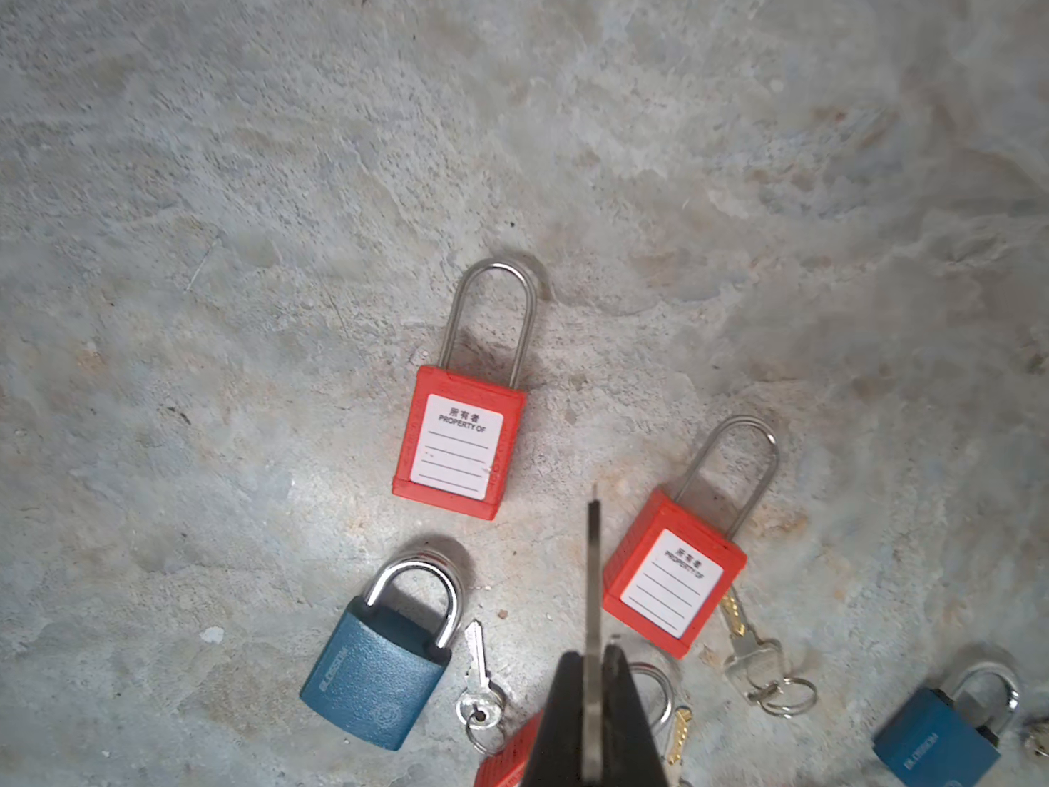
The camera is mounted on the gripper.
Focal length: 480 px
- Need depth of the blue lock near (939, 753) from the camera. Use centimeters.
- around 19.5 cm
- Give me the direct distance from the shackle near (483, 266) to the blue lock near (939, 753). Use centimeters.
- around 25.7 cm
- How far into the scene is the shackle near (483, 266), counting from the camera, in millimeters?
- around 180 mm
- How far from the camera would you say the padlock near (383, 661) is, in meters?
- around 0.182 m
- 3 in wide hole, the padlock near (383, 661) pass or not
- yes
